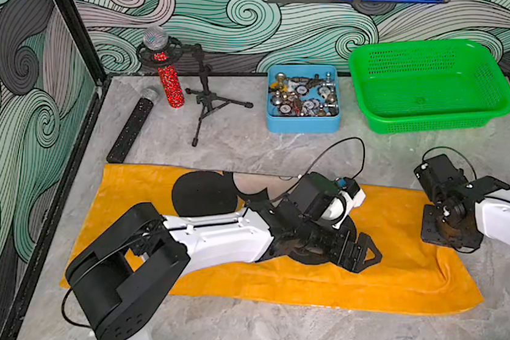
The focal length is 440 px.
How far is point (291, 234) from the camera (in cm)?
66.7
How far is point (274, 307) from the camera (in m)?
0.841
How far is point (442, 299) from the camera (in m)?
0.846
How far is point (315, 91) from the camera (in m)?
1.208
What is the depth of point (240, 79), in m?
1.238
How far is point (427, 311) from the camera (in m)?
0.833
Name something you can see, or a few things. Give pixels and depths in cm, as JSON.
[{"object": "black mini tripod", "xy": [208, 101], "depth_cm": 109.3}, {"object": "blue tray of small parts", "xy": [305, 99], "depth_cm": 117.4}, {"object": "green plastic basket", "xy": [456, 86], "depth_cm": 120.5}]
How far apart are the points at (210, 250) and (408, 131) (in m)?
0.689
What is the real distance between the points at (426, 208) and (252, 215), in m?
0.362
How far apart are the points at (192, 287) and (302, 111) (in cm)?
49.4
